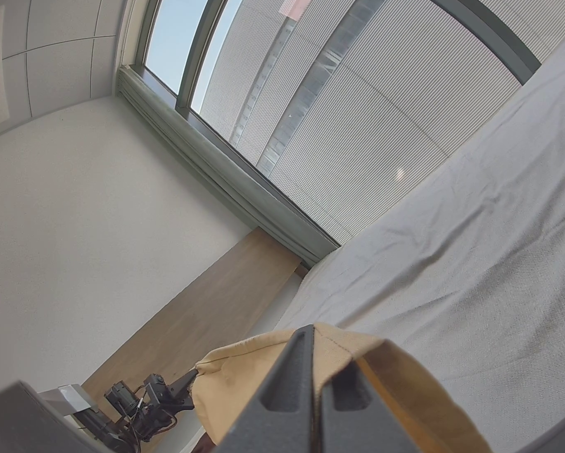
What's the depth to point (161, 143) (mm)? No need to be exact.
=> Approximately 1646 mm
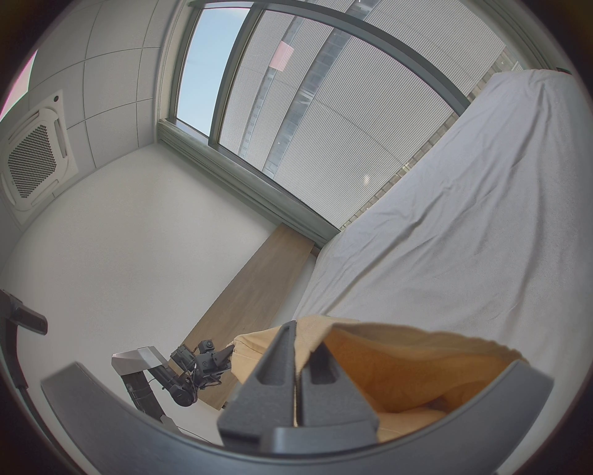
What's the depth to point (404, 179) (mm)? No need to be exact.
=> Approximately 828 mm
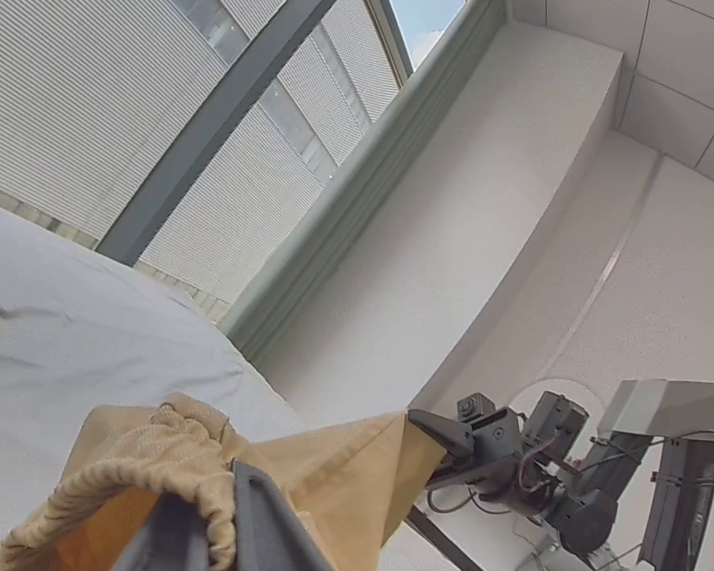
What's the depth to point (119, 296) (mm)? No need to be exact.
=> Approximately 1018 mm
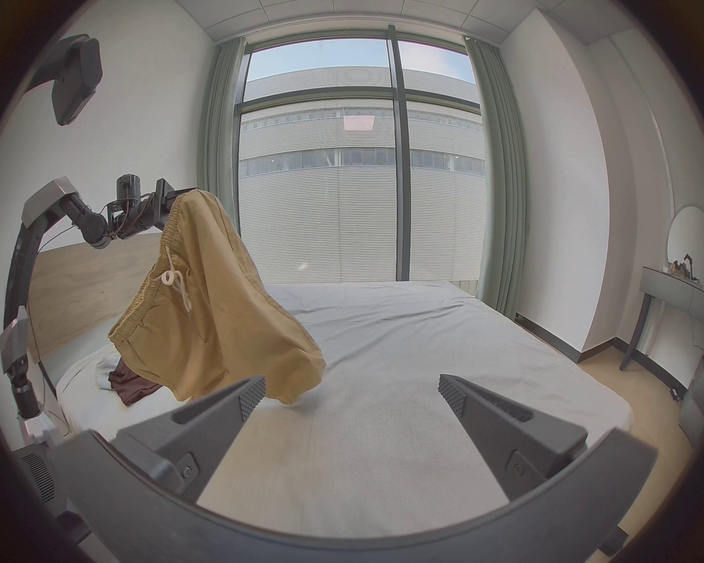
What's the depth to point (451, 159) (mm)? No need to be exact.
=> Approximately 1297 mm
